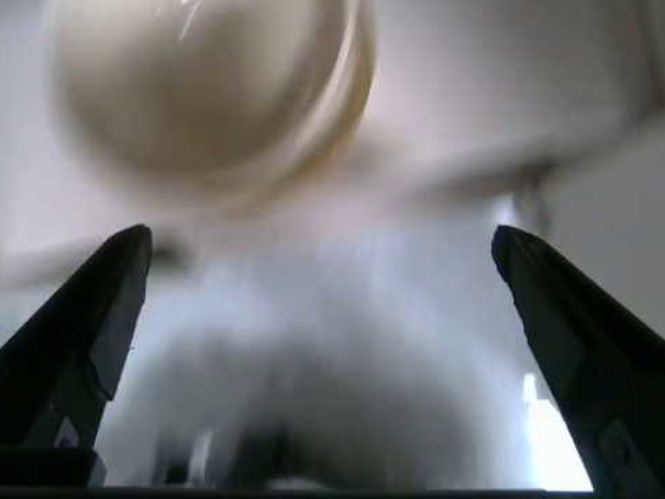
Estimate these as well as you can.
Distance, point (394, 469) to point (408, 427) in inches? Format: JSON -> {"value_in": 2.5}
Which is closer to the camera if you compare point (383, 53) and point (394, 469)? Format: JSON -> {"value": "point (383, 53)"}
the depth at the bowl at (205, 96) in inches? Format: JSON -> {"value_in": 10.0}
